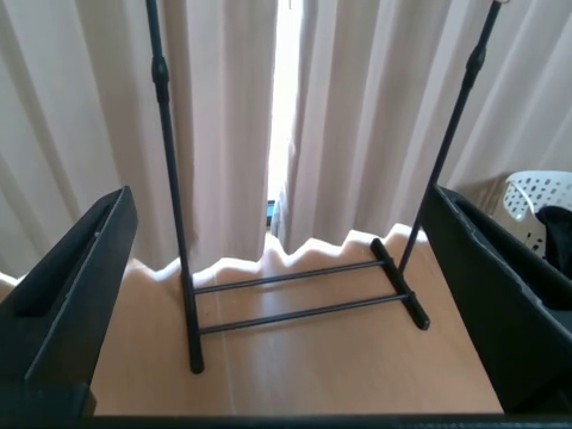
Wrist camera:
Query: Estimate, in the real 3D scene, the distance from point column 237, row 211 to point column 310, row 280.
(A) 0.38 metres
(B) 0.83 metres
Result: (A)
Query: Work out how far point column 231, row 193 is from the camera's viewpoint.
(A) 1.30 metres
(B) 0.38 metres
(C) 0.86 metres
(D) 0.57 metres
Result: (A)
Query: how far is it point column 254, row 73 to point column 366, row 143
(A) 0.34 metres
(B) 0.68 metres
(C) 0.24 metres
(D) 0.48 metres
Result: (D)
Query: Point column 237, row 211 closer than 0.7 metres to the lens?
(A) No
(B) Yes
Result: (A)
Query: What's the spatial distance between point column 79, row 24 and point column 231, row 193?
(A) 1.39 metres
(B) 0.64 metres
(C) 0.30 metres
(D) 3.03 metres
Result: (B)
